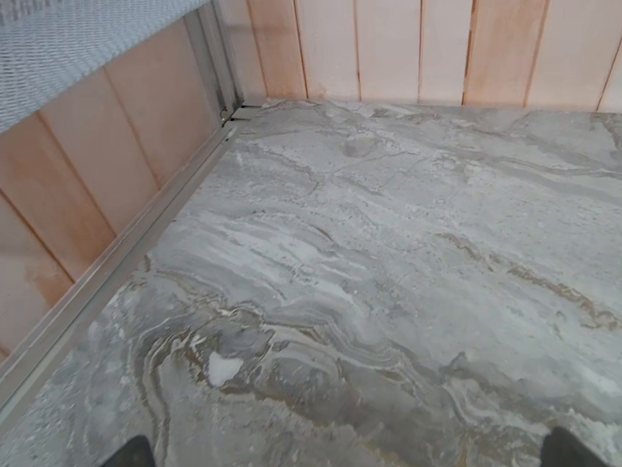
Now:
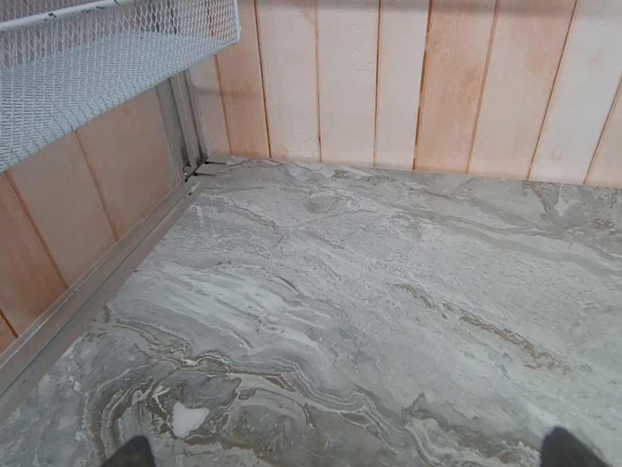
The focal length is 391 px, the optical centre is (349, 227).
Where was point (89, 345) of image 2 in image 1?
[132, 294]
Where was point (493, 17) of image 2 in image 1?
out of view
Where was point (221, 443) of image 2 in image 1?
[254, 394]
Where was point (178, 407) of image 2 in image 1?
[213, 356]
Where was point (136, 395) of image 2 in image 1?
[175, 343]
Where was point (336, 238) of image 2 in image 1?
[374, 183]
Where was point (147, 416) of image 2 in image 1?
[185, 364]
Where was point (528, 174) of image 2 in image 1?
[598, 105]
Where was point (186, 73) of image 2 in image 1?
[216, 10]
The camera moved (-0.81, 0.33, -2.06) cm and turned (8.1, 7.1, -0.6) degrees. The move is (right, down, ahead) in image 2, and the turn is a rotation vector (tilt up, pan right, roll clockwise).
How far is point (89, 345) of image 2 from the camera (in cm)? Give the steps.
Match in image 1: (132, 294)
Lens distortion: small, but non-square pixels can throw off triangulation
Depth by eye ~ 26.4 cm
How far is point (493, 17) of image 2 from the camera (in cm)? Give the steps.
Match in image 1: out of view, so can't triangulate
Depth by eye ~ 39.7 cm
